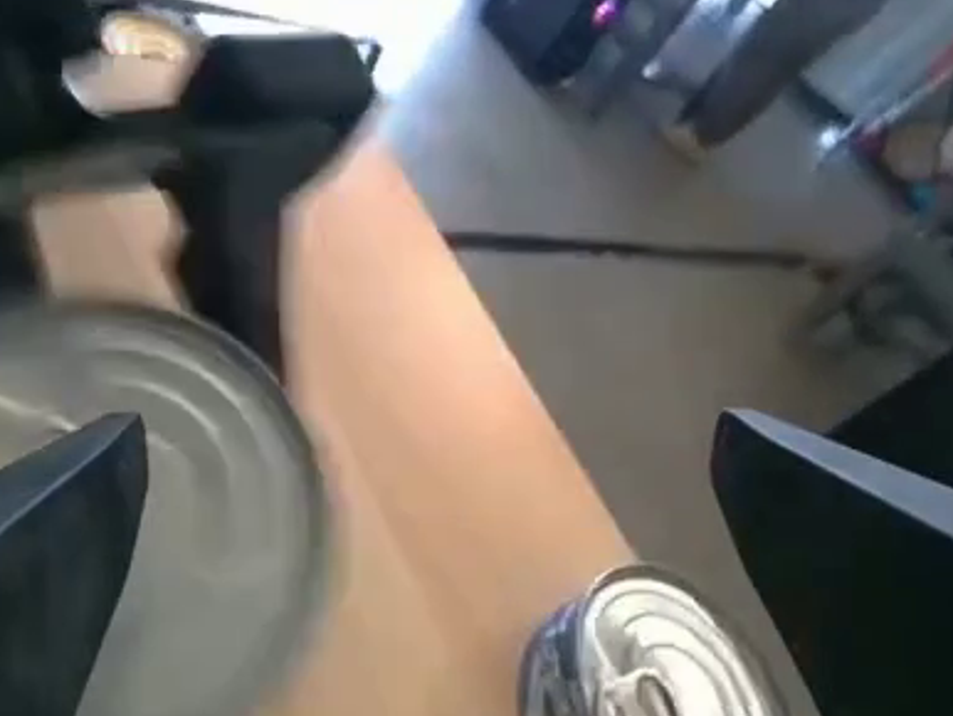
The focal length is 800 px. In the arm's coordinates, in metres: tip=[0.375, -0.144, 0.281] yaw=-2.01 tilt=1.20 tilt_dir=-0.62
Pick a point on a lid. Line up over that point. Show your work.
Lid: pixel (677, 690)
Going straight down, the gripper lands at: (305, 623)
Gap right in the image ≈ 0.149 m
Gap up in the image ≈ 0.036 m (measured parallel to the ground, though from here the point appears below the landing spot)
Image right, in the arm's axes = (cos(yaw), sin(yaw)) = (cos(-2.01), sin(-2.01)) = (-0.425, -0.905)
Image up, in the arm's axes = (-sin(yaw), cos(yaw)) = (0.905, -0.425)
Move = gap right · image right + gap up · image up = 0.149 · (-0.425, -0.905) + 0.036 · (0.905, -0.425) = (-0.031, -0.150) m
Target = tip + move = (0.375, -0.144) + (-0.031, -0.150) = (0.344, -0.294) m
Distance to move = √((-0.031)² + (-0.150)²) = 0.153 m
Lined up before moving (within 0.02 m)? 0.153 ≥ 0.02, so no
